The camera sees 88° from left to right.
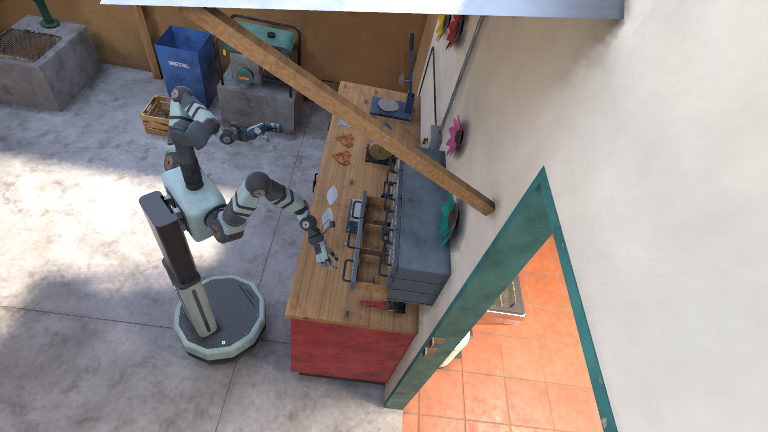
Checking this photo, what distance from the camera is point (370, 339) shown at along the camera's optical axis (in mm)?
1987

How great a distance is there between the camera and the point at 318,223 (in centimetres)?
216.0

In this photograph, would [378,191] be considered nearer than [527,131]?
No

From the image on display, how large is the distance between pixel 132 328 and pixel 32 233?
1.08 metres

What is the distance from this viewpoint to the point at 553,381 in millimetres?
2785

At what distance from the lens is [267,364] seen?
8.279ft

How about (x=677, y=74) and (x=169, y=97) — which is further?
(x=169, y=97)

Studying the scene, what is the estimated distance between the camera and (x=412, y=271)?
59.28 inches

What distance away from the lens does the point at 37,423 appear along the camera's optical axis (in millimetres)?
2133

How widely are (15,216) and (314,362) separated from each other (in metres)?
2.44

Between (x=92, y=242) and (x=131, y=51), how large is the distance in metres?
2.16

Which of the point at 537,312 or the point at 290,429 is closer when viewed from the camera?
the point at 290,429

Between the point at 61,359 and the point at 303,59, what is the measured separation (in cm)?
302.8

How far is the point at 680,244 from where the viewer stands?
509 mm

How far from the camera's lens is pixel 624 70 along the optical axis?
0.68 metres

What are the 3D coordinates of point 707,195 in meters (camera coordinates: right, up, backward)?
(0.390, 0.025, -0.482)

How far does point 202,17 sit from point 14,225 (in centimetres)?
304.9

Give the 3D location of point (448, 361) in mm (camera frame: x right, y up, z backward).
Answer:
(422, -952, -2615)

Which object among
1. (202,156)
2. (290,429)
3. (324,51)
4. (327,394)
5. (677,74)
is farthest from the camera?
(324,51)

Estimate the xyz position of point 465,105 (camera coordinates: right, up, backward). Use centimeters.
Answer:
(34.5, 46.8, -169.5)

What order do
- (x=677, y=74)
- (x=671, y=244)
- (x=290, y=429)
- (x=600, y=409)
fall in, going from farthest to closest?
(x=290, y=429) → (x=600, y=409) → (x=677, y=74) → (x=671, y=244)

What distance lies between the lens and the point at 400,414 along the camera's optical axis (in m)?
2.48

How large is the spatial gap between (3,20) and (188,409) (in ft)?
13.53
